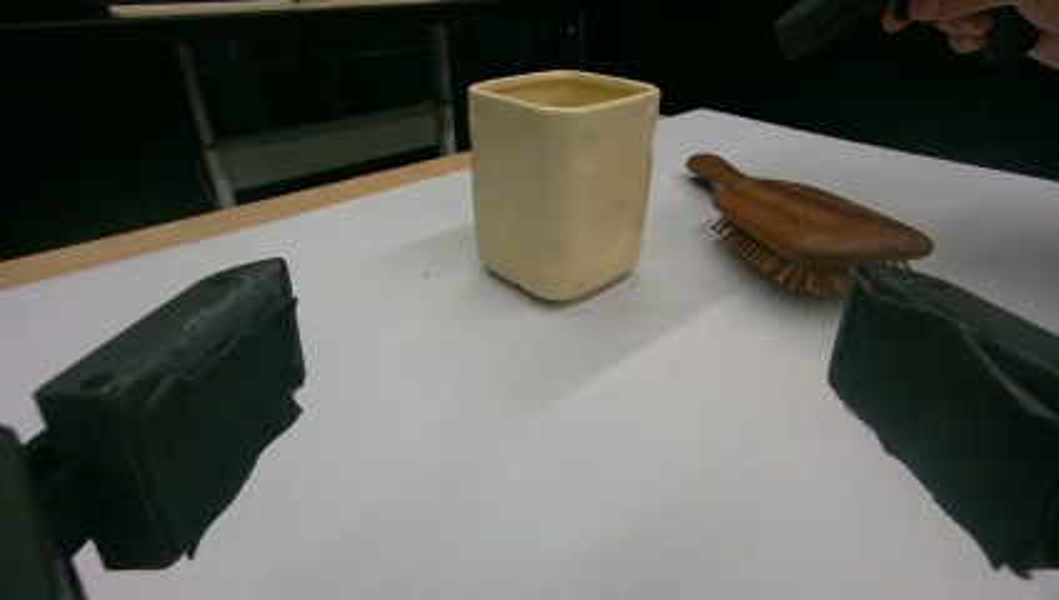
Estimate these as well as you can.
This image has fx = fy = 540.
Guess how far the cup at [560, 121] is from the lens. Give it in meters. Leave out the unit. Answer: 0.247
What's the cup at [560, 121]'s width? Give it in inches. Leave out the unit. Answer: 3.8
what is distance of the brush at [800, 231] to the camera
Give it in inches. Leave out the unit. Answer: 11.3
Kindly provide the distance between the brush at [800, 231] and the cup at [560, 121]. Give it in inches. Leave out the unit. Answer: 5.7
